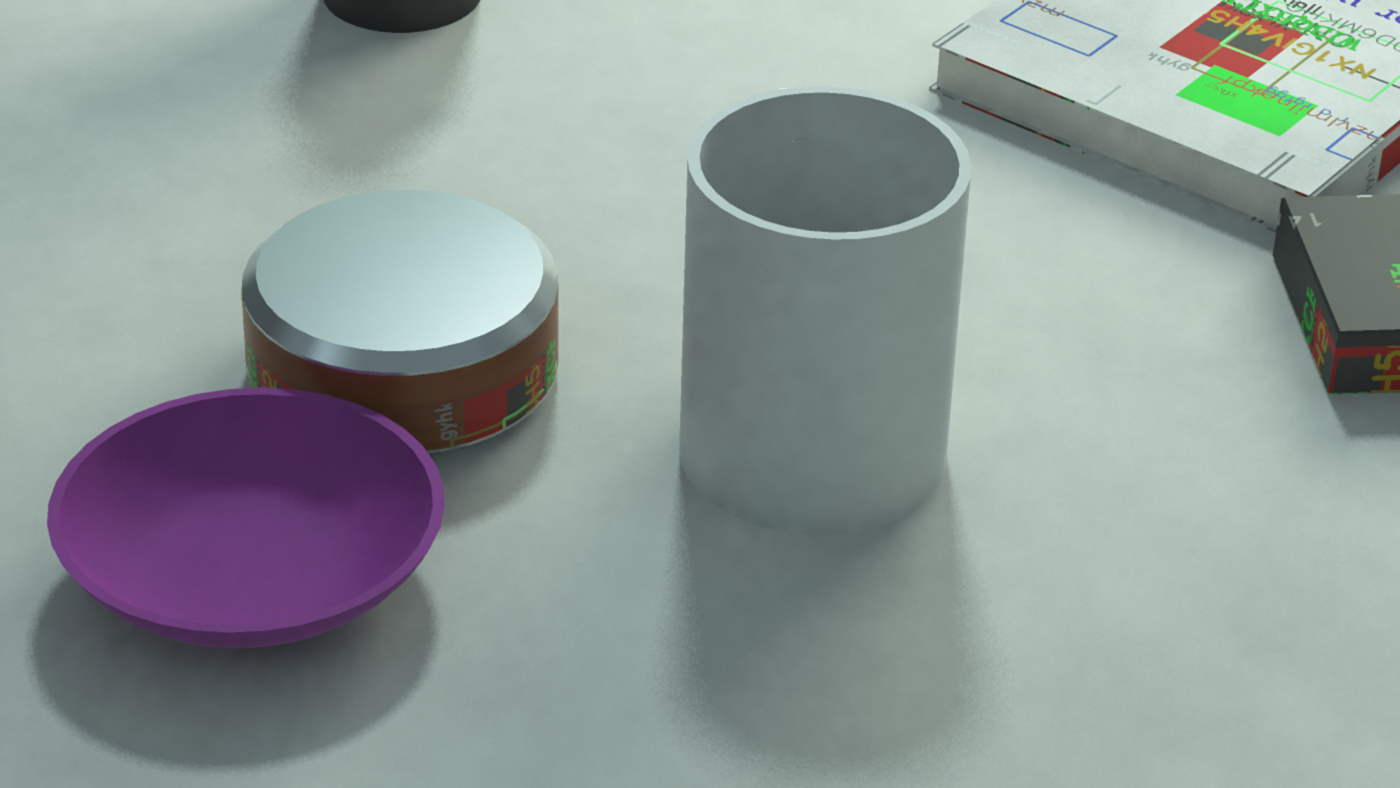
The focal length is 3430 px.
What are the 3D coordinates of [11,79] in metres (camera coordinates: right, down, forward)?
(-0.213, -0.097, 1.059)

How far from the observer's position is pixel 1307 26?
1.07 m

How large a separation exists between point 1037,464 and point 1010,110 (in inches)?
6.89

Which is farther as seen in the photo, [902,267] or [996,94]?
[996,94]

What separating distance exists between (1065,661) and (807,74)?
0.28 m

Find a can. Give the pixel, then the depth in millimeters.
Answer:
(407, 313), 903 millimeters

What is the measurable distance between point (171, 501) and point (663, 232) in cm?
18.7

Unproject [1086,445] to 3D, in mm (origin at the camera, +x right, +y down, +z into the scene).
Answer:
(104, 14, 922)

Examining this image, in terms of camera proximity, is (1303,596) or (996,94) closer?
(1303,596)

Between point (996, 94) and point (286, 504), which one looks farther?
point (996, 94)

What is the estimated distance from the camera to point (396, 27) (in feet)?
3.57

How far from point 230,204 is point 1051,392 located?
24.9 cm

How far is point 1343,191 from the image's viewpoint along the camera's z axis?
101.2cm

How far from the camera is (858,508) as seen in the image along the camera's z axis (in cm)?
88.5

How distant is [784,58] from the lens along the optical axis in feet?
3.55

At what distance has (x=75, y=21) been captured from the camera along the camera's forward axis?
1.09 m

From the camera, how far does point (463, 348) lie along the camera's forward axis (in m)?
0.89

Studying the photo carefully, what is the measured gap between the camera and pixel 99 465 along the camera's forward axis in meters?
0.87
